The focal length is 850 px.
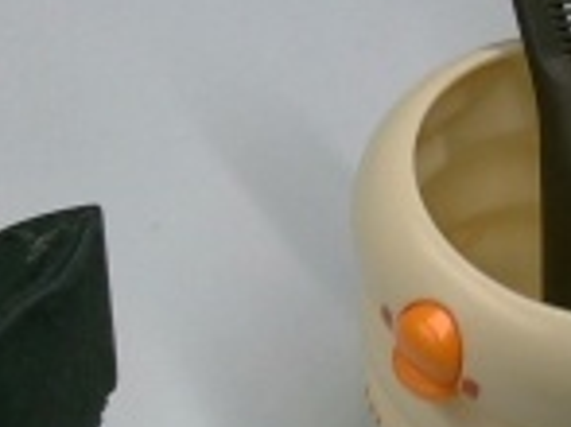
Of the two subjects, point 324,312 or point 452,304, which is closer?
point 452,304

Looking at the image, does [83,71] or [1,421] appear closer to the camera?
[1,421]

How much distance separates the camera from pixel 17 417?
2.97 inches

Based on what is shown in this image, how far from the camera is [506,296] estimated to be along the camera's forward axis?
0.152 m

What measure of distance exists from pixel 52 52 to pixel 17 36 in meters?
0.020

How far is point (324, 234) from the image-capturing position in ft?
0.956

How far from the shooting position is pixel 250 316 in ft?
0.897

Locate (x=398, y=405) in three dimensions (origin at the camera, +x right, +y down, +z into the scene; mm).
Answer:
(27, 46, 200)

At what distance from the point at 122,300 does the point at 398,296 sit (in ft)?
0.453

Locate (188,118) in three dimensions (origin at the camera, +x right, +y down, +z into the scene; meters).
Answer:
(-0.037, -0.037, 0.334)

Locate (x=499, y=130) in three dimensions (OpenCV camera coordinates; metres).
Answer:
(0.057, -0.022, 0.221)

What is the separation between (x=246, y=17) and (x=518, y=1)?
20.1cm

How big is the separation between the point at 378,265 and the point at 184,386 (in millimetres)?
109

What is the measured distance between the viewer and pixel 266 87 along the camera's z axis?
0.342m

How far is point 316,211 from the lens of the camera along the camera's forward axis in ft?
0.979

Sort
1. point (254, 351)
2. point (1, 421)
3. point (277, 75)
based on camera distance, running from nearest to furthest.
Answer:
1. point (1, 421)
2. point (254, 351)
3. point (277, 75)

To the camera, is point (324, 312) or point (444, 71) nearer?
point (444, 71)

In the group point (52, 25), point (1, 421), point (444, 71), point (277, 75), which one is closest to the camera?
point (1, 421)

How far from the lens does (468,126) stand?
0.214m

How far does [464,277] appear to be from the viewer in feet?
0.510

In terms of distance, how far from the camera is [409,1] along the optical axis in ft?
1.210

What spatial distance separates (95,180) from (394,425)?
156mm

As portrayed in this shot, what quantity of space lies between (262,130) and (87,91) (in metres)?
0.076
